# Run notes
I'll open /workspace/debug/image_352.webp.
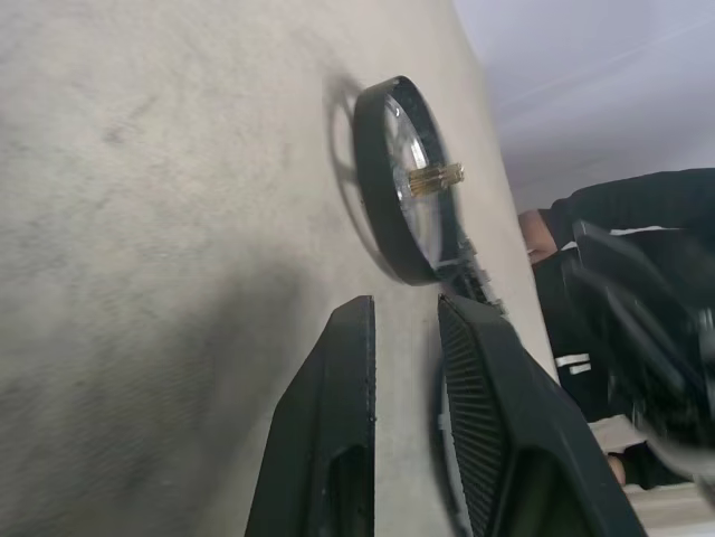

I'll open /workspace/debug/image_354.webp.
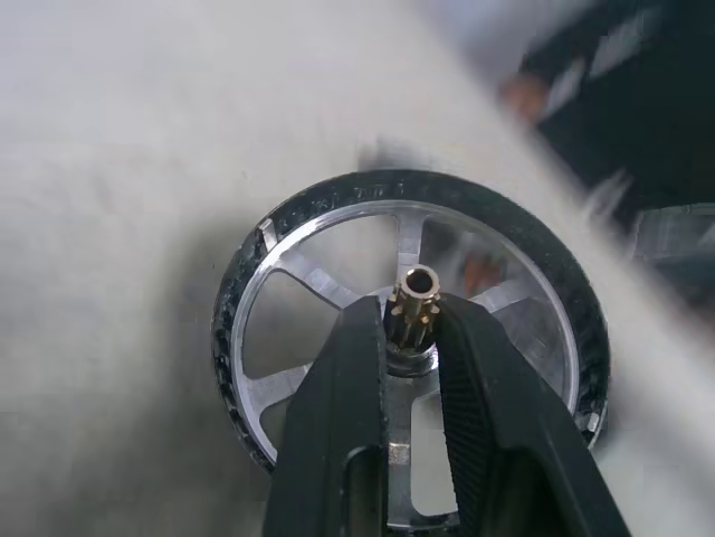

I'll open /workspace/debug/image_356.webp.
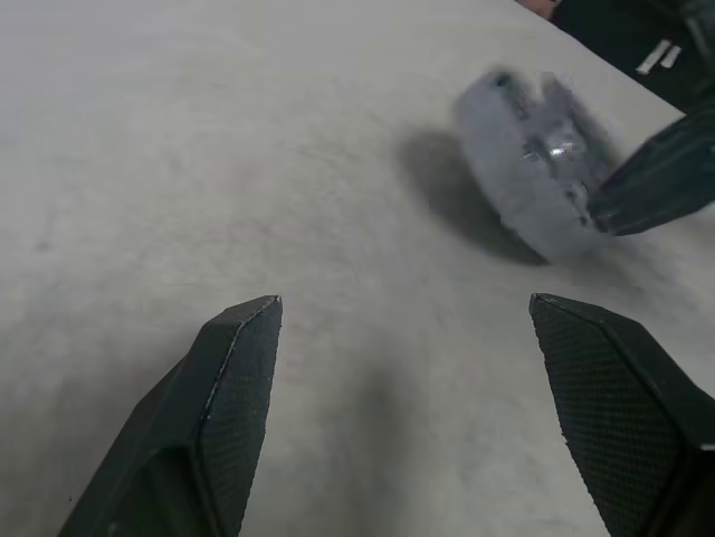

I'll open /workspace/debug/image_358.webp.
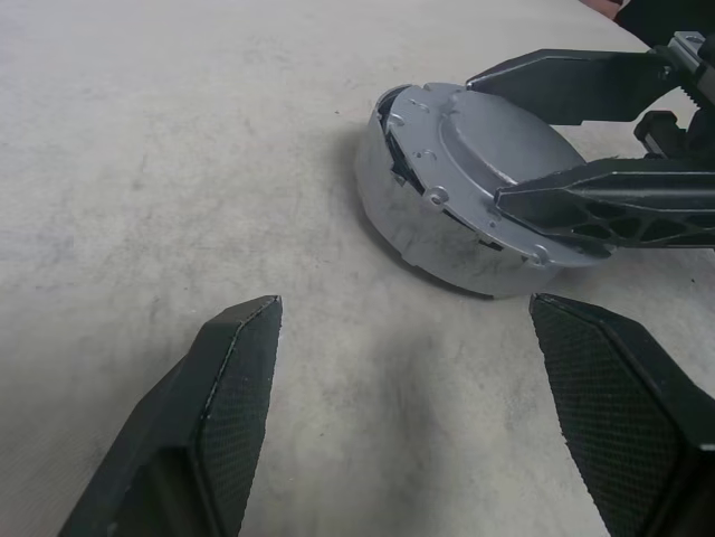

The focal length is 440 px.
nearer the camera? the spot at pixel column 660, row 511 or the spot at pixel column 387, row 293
The spot at pixel column 660, row 511
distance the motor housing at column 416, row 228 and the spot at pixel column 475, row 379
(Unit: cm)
Roughly 4.9 centimeters
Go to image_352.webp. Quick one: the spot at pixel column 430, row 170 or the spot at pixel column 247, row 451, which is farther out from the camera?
The spot at pixel column 430, row 170
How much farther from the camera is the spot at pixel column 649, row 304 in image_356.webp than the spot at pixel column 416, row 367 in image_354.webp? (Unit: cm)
10.7 centimeters
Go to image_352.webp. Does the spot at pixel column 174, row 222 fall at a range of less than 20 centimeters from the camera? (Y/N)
Y
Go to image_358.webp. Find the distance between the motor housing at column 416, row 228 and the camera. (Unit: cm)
Roughly 13.6 centimeters
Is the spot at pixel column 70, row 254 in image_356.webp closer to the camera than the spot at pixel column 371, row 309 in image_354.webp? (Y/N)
N
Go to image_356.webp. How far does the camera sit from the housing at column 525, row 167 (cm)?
Roughly 17.2 centimeters
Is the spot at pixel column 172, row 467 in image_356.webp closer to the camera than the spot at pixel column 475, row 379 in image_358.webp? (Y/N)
Y
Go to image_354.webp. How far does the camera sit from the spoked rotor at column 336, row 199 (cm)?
Roughly 12.1 centimeters
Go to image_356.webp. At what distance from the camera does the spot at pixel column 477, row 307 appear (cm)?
Roughly 16.2 centimeters
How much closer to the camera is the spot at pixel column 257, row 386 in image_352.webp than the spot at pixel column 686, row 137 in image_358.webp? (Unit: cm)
5.9 centimeters
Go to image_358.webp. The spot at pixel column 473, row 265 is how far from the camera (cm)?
Roughly 13.6 centimeters
